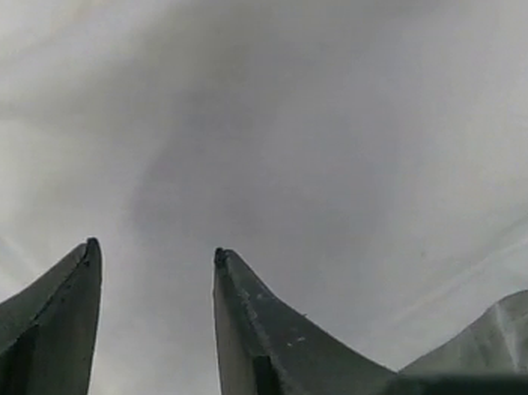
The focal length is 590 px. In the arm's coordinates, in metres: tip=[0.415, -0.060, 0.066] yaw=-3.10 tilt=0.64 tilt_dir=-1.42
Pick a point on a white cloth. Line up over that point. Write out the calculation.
White cloth: pixel (303, 51)
Where the gripper would land: (173, 211)
Gap right in the image ≈ 0.038 m
Gap up in the image ≈ 0.050 m
Image right, in the arm's axes = (cos(yaw), sin(yaw)) = (cos(-3.10), sin(-3.10)) = (-0.999, -0.042)
Image up, in the arm's axes = (-sin(yaw), cos(yaw)) = (0.042, -0.999)
Move = gap right × image right + gap up × image up = 0.038 × (-0.999, -0.042) + 0.050 × (0.042, -0.999) = (-0.036, -0.052) m
New position = tip + move = (0.415, -0.060) + (-0.036, -0.052) = (0.379, -0.112) m
Distance to move = √((-0.036)² + (-0.052)²) = 0.063 m
Lined up to begin with (within 0.02 m)? 0.063 ≥ 0.02, so no
